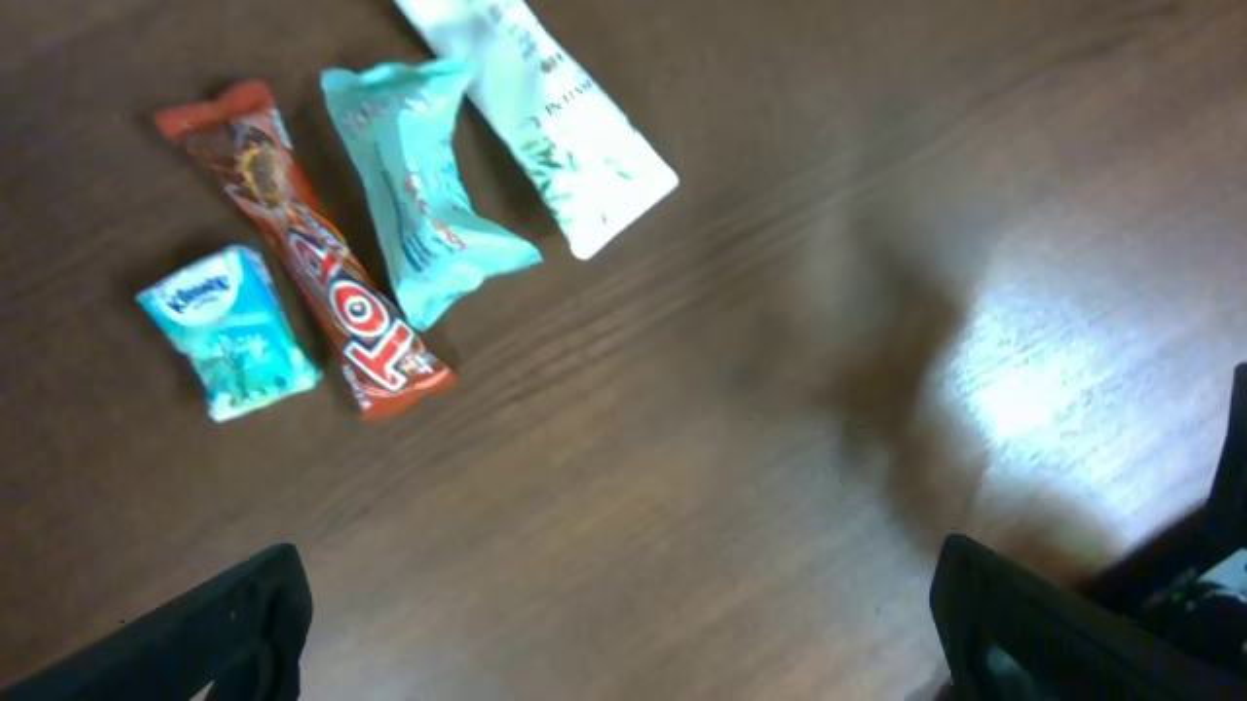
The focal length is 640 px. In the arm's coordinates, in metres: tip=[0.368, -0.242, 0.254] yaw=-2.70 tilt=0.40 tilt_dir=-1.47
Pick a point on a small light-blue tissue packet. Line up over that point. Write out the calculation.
Small light-blue tissue packet: at (230, 335)
Spot straight below the gripper: (557, 374)
Error right in the image ≈ -0.156 m
Error up in the image ≈ 0.024 m
Image right, in the arm's axes = (cos(yaw), sin(yaw)) = (cos(-2.70), sin(-2.70)) = (-0.904, -0.427)
Image up, in the arm's axes = (-sin(yaw), cos(yaw)) = (0.427, -0.904)
Move = error right × image right + error up × image up = -0.156 × (-0.904, -0.427) + 0.024 × (0.427, -0.904) = (0.151, 0.045) m
New position = tip + move = (0.368, -0.242) + (0.151, 0.045) = (0.519, -0.197) m
Distance to move = √(0.151² + 0.045²) = 0.158 m
Lined up already (within 0.02 m)? 0.158 ≥ 0.02, so no
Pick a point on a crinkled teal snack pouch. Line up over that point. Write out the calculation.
Crinkled teal snack pouch: at (421, 185)
Spot straight below the gripper: (557, 374)
Error right in the image ≈ -0.062 m
Error up in the image ≈ 0.091 m
Image right, in the arm's axes = (cos(yaw), sin(yaw)) = (cos(-2.70), sin(-2.70)) = (-0.904, -0.427)
Image up, in the arm's axes = (-sin(yaw), cos(yaw)) = (0.427, -0.904)
Move = error right × image right + error up × image up = -0.062 × (-0.904, -0.427) + 0.091 × (0.427, -0.904) = (0.095, -0.056) m
New position = tip + move = (0.368, -0.242) + (0.095, -0.056) = (0.463, -0.298) m
Distance to move = √(0.095² + (-0.056)²) = 0.110 m
Lined up already (within 0.02 m)? 0.110 ≥ 0.02, so no
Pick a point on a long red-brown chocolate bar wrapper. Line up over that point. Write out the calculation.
Long red-brown chocolate bar wrapper: at (310, 254)
Spot straight below the gripper: (557, 374)
Error right in the image ≈ -0.120 m
Error up in the image ≈ 0.064 m
Image right, in the arm's axes = (cos(yaw), sin(yaw)) = (cos(-2.70), sin(-2.70)) = (-0.904, -0.427)
Image up, in the arm's axes = (-sin(yaw), cos(yaw)) = (0.427, -0.904)
Move = error right × image right + error up × image up = -0.120 × (-0.904, -0.427) + 0.064 × (0.427, -0.904) = (0.136, -0.007) m
New position = tip + move = (0.368, -0.242) + (0.136, -0.007) = (0.504, -0.249) m
Distance to move = √(0.136² + (-0.007)²) = 0.136 m
Lined up already (within 0.02 m)? 0.136 ≥ 0.02, so no
